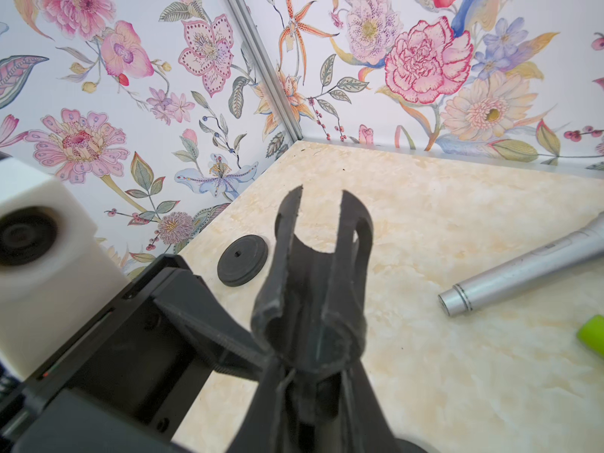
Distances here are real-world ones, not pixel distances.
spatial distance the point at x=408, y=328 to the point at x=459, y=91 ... 375 millimetres
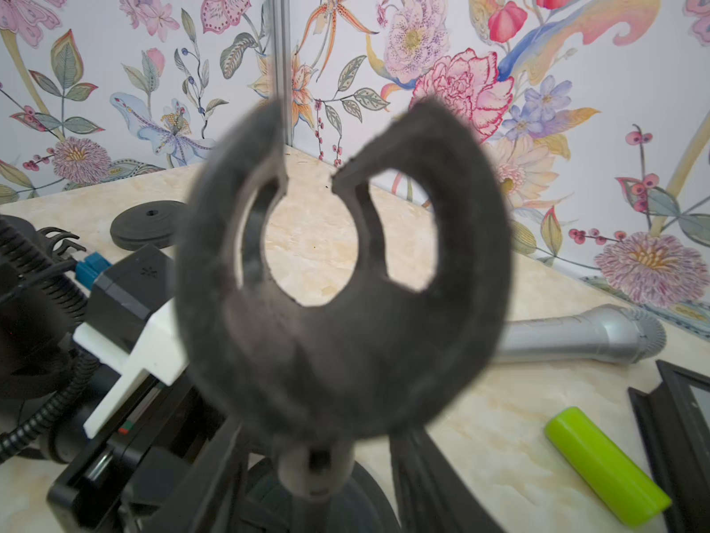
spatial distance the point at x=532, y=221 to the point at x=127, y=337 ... 499 millimetres
